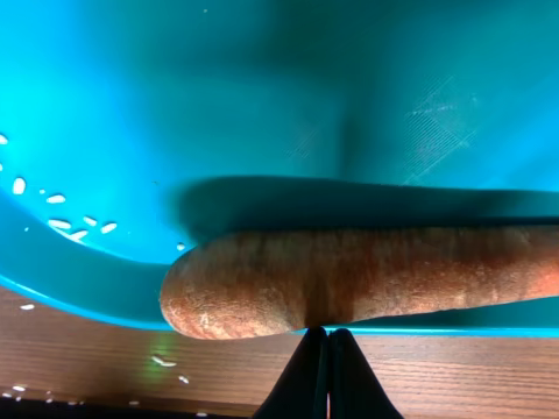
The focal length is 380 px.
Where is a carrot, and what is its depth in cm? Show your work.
Location: (423, 274)
Edges: (424, 227), (435, 311)
Apparent size = √((435 - 424)² + (311 - 227)²) = 85 px
True size ≈ 2.0 cm
Depth = focal length × true size / apparent size = 380 × 2.0 / 85 = 8.9 cm
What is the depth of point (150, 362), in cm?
18.3
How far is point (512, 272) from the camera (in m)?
0.084
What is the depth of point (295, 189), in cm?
9.4
